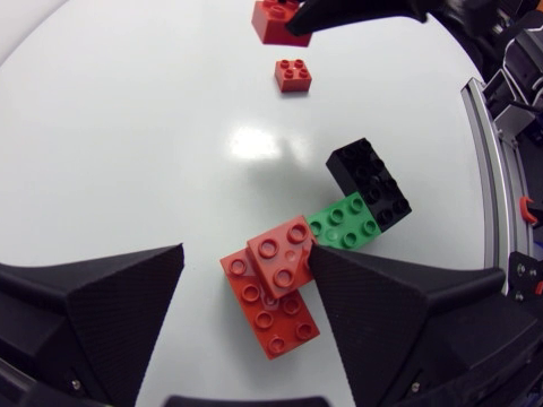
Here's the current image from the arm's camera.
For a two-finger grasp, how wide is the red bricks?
3.1cm
